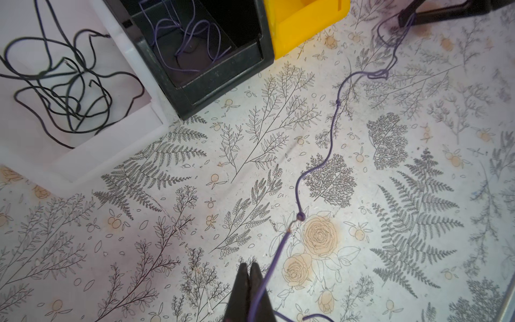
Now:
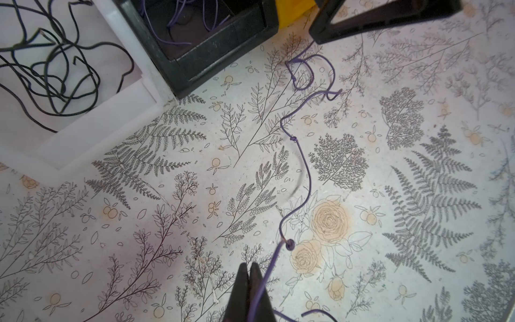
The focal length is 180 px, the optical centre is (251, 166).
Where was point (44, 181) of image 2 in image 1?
[55, 192]
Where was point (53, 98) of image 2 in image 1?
[70, 117]
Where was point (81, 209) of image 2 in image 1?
[87, 219]
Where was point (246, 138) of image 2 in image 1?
[243, 156]
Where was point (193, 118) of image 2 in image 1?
[195, 136]
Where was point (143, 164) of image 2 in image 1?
[147, 178]
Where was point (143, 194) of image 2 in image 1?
[145, 206]
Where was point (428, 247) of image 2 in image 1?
[414, 263]
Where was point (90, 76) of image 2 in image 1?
[103, 97]
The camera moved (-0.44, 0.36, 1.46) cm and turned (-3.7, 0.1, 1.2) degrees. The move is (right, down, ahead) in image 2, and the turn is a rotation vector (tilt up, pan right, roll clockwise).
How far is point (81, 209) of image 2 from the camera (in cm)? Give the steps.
Match in image 1: (87, 219)
Lens distortion: small
With the camera's turn undone = (87, 219) rotated by (3.7, -0.1, -1.2) degrees = (90, 210)
Shift in x = 90 - 81 = 9 px, too small to triangulate
Estimated depth ≈ 16.6 cm
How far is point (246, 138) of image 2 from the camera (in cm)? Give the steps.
Match in image 1: (243, 156)
Lens distortion: small
With the camera's turn undone = (243, 156) rotated by (3.7, -0.1, -1.2) degrees = (242, 144)
Shift in y = 144 - 138 = 6 px, too small to triangulate
Estimated depth ≈ 18.4 cm
